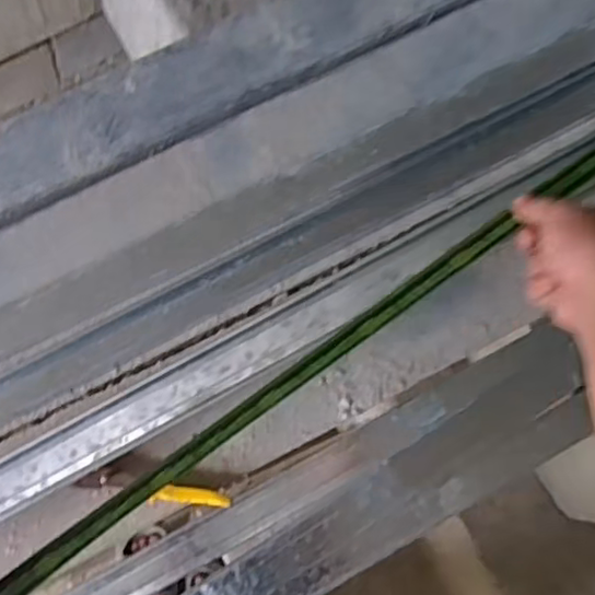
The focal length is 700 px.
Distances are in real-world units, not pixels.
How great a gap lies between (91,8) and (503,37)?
36.38 inches

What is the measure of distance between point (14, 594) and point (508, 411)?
1.886 feet

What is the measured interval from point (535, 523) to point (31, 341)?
76.3 cm

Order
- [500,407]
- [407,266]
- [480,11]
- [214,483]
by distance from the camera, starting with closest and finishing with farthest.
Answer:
[407,266]
[214,483]
[500,407]
[480,11]

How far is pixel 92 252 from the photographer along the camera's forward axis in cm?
74.8

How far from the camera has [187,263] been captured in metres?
0.77

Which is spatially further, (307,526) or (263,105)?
(263,105)

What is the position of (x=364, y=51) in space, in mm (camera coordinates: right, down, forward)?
(71, -285, 887)

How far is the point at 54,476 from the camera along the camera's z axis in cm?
57.8

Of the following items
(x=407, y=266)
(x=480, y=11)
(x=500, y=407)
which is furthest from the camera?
(x=480, y=11)

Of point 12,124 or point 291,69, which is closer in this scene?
point 12,124

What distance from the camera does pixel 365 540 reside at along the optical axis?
0.79 m

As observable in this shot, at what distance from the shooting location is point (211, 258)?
2.553 ft

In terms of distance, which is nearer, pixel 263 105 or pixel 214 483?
pixel 214 483

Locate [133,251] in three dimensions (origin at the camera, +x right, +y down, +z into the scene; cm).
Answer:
(-18.1, -5.0, 76.1)

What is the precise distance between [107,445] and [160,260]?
0.25 meters

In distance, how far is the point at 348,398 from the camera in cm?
78.2

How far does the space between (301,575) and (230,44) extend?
1.996ft

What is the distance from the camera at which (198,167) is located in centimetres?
81.1

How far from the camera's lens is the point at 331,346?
1.836ft

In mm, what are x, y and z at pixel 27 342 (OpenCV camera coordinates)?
(-293, 49, 727)

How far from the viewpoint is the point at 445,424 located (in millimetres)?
814

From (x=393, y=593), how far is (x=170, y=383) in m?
0.77
